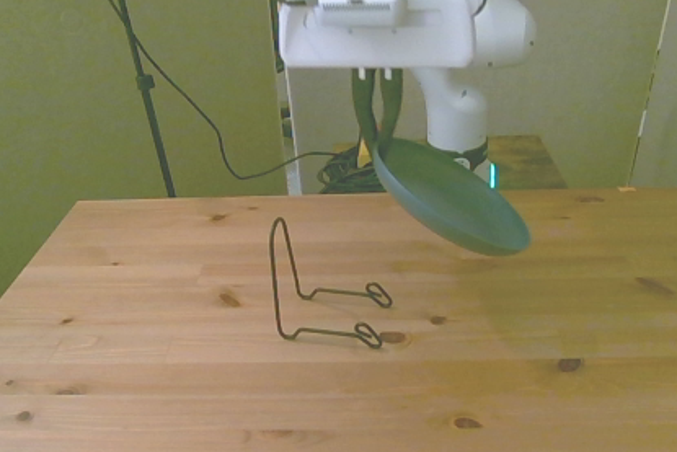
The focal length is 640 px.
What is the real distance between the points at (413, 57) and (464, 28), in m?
0.056
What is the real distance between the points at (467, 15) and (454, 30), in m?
0.018
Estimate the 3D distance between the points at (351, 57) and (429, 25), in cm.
8.5
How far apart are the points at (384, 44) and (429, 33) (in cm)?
4.7
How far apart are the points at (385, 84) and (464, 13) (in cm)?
10.3
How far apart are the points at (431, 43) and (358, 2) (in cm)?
8.3
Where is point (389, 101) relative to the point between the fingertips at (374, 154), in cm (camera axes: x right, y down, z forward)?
1.5, -5.1, -2.5
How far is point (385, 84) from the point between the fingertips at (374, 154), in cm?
7.8
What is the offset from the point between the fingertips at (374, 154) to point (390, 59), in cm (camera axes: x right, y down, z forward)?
1.5, -8.7, -5.6
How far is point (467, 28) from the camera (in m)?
0.610
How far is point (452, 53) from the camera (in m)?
0.620
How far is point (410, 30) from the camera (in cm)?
62.4
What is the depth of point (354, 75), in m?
0.661
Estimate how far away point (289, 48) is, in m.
0.662
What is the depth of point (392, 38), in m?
0.631
